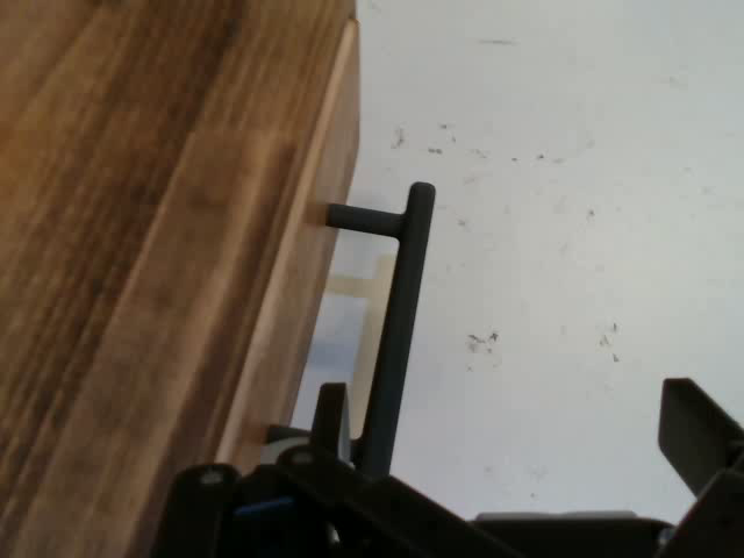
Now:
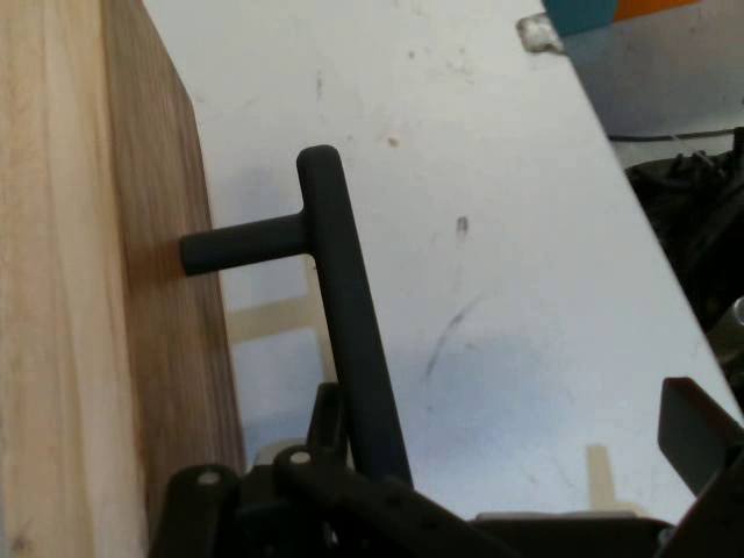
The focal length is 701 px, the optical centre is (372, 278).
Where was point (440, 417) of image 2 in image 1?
out of view
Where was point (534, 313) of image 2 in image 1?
out of view
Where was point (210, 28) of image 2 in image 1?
[719, 148]
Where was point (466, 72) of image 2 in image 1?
out of view
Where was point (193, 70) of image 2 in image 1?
[704, 170]
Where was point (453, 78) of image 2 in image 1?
out of view
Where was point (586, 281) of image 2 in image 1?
out of view
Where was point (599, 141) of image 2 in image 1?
out of view
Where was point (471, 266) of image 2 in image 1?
out of view
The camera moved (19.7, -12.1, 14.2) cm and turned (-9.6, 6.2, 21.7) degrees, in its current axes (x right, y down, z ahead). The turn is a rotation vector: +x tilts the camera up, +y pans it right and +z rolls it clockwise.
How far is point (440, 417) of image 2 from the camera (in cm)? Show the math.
Match in image 1: out of view, so can't triangulate
Estimated depth ≈ 25.8 cm
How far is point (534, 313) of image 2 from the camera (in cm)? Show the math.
Match in image 1: out of view, so can't triangulate
Estimated depth ≈ 27.0 cm
